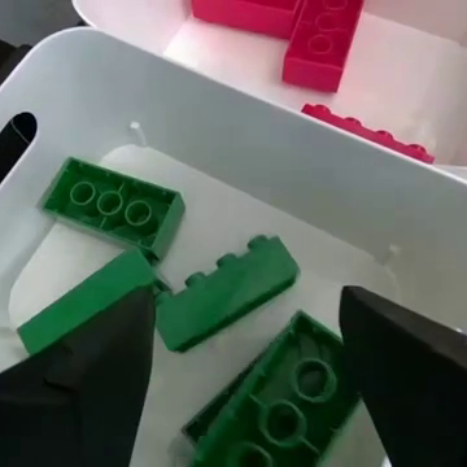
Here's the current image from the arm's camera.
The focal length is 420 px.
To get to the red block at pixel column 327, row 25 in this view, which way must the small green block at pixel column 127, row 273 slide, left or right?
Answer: right
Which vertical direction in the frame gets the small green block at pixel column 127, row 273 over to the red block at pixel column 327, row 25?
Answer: up
